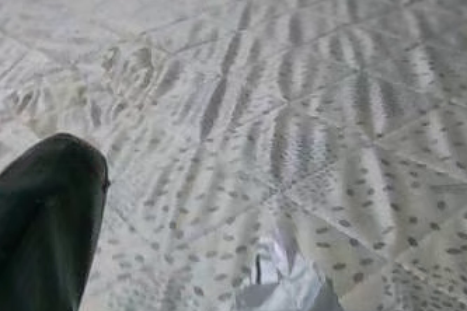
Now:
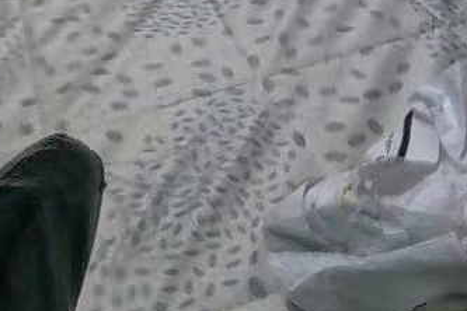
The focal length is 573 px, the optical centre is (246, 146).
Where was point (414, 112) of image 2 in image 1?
[260, 255]
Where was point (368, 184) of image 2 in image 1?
[242, 302]
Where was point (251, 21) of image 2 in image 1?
[147, 218]
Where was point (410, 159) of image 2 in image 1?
[263, 282]
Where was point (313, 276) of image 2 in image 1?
out of view
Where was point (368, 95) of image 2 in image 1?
[238, 251]
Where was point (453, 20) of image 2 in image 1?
[282, 187]
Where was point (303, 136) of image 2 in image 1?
[201, 288]
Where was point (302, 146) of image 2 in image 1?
[201, 295]
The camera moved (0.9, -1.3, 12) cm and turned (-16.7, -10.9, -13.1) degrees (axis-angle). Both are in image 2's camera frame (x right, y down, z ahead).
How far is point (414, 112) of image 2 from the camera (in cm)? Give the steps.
Same point in image 1: (260, 255)
Lens distortion: small
With the camera's turn undone = (260, 255) rotated by (16.7, 10.9, 13.1) degrees = (364, 101)
Parallax in x = 364 − 414 = -50 px
Pixels from centre = 364 − 246 = 118 px
Depth = (focal length × move right − pixels from centre × move ahead) / parallax = (573 × 0.9 − 118 × 12) / (-50) = (515.7 − 1416) / (-50) = -900.3 / (-50) = 18.0 cm
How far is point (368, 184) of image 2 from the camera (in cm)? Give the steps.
Same point in image 1: (242, 302)
Lens distortion: small
With the camera's turn undone = (242, 302) rotated by (16.7, 10.9, 13.1) degrees = (334, 141)
Parallax in y = 141 − 184 = -43 px
Pixels from centre = 141 − 146 = -5 px
Depth = (focal length × move down − pixels from centre × move ahead) / parallax = (573 × (-1.3) − (-5) × 12) / (-43) = (-744.9 − (-60)) / (-43) = -684.9 / (-43) = 15.9 cm
